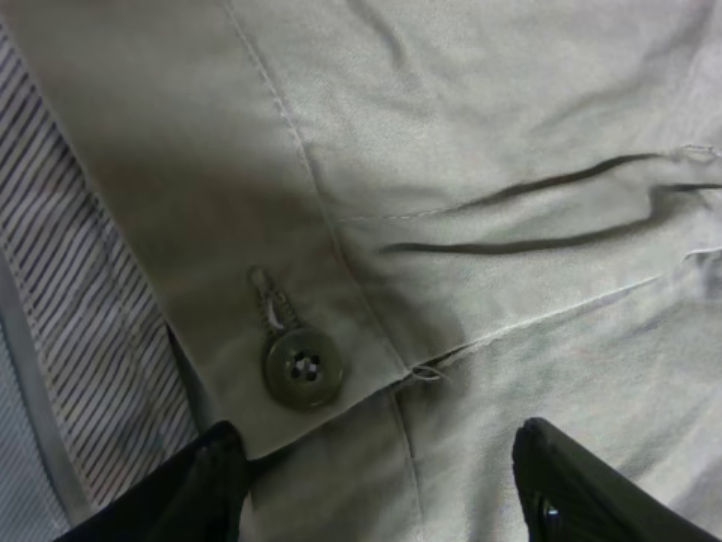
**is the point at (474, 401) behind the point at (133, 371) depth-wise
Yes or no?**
Yes

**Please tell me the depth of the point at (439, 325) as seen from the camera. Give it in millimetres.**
108

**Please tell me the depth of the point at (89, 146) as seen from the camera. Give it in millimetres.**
89

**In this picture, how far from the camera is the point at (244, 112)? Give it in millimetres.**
98

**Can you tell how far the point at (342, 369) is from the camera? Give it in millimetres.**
98

